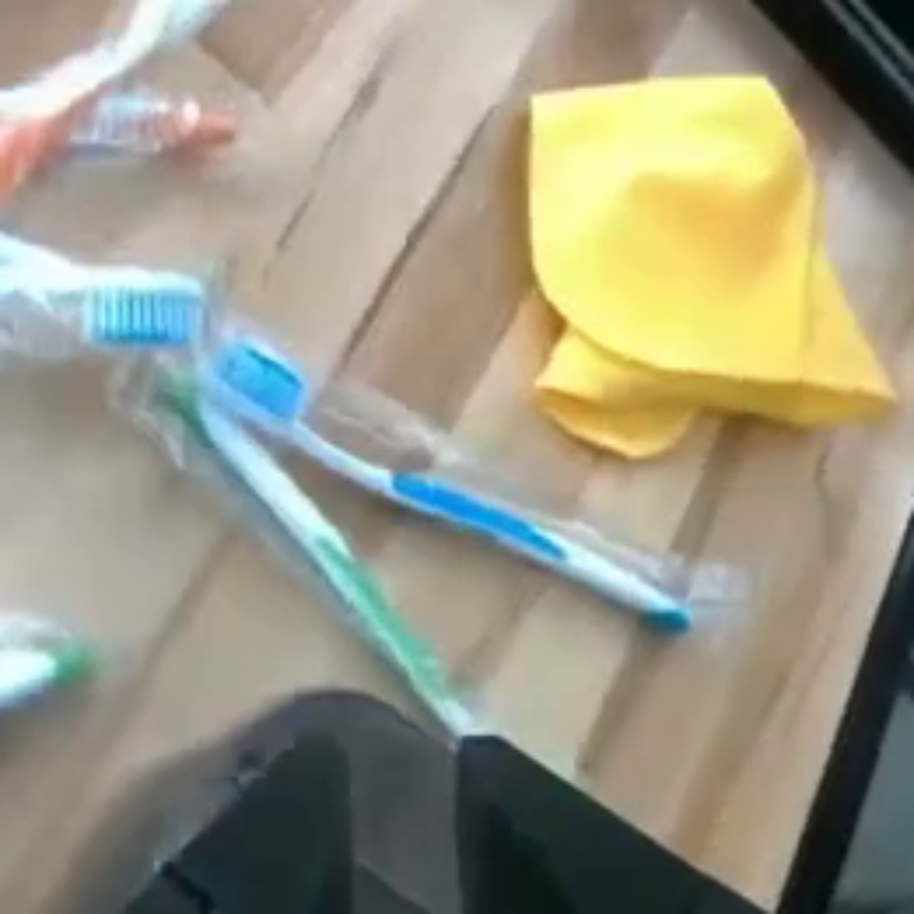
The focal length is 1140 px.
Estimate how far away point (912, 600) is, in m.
0.43
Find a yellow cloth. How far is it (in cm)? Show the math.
Position in the image: (688, 278)
Edge pixels: (661, 81), (718, 409)
Apparent span = √((718 − 661)² + (409 − 81)²) = 333 px
Actual span ≈ 11.1 cm
Depth = focal length × actual span ÷ apparent span = 1140 × 11.1 ÷ 333 = 38.0 cm
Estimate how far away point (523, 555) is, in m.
0.35
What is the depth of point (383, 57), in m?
0.36
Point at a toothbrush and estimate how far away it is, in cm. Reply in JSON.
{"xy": [127, 309], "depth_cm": 27.7}
